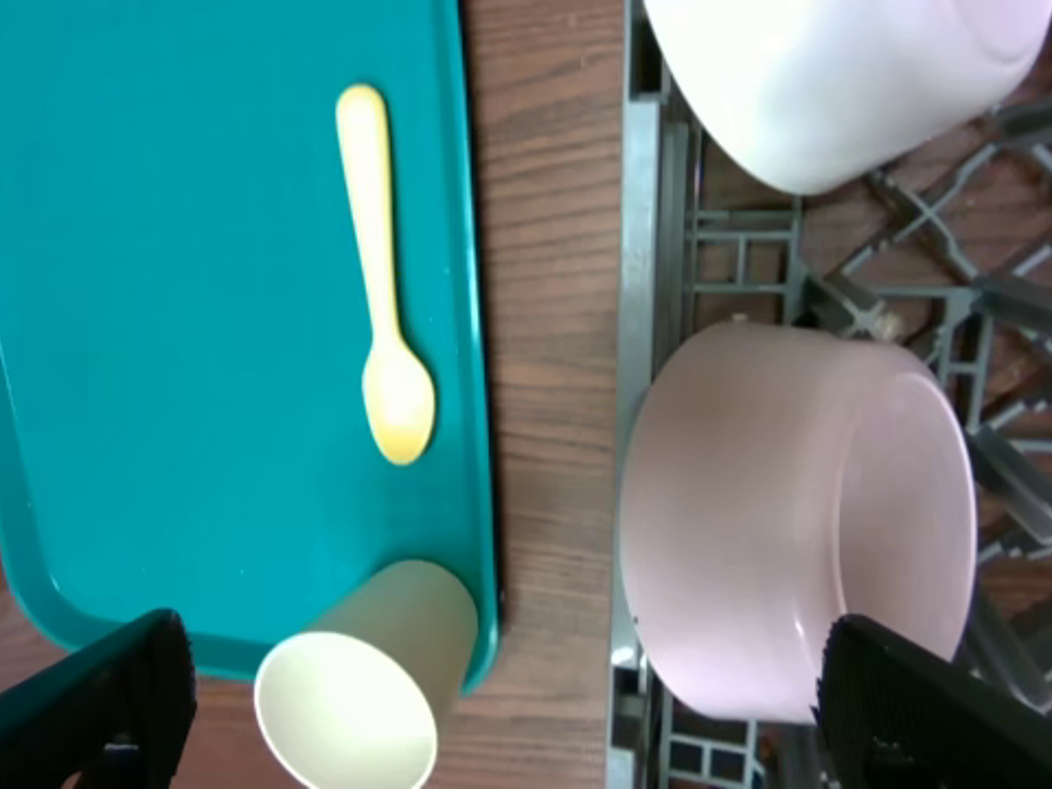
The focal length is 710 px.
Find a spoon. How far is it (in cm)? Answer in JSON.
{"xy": [402, 404], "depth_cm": 31.3}
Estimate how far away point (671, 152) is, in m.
0.195
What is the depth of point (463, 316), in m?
0.300
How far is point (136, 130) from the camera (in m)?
0.331
